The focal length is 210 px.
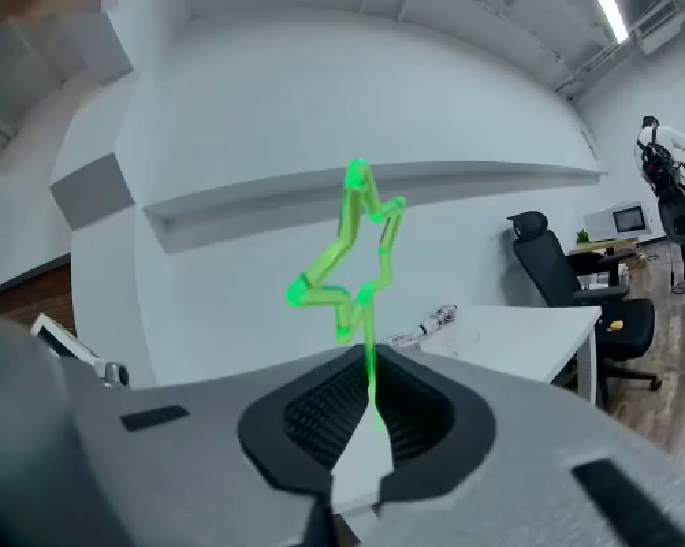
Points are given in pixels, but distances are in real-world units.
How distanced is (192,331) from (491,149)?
1.810m

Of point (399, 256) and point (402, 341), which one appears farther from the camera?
point (399, 256)

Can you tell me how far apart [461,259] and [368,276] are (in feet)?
1.733

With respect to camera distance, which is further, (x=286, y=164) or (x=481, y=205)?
(x=481, y=205)

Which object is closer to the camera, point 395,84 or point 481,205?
point 395,84

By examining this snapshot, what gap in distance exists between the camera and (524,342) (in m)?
0.431

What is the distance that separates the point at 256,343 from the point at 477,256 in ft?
3.842

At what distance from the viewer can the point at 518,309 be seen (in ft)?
2.079

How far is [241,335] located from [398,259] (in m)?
0.743

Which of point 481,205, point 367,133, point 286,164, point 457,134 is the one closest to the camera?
point 286,164

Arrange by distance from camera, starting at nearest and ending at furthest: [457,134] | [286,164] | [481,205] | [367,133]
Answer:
[286,164] < [367,133] < [457,134] < [481,205]

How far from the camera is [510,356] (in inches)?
16.30

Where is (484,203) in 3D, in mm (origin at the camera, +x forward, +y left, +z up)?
(1055, -884, 425)

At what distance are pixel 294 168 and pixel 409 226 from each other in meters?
0.587

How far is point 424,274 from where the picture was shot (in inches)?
36.85

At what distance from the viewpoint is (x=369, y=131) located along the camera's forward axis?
0.784 meters

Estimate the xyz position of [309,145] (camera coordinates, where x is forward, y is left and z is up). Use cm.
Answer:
(73.3, 14.3, 50.5)

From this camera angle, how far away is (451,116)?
0.890 meters

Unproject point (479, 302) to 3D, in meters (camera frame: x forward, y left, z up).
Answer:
(0.974, -0.728, -0.177)

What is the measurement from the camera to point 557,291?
767mm

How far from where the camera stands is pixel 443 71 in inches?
37.39

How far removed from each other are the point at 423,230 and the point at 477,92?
4.202ft

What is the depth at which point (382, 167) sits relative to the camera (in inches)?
31.94
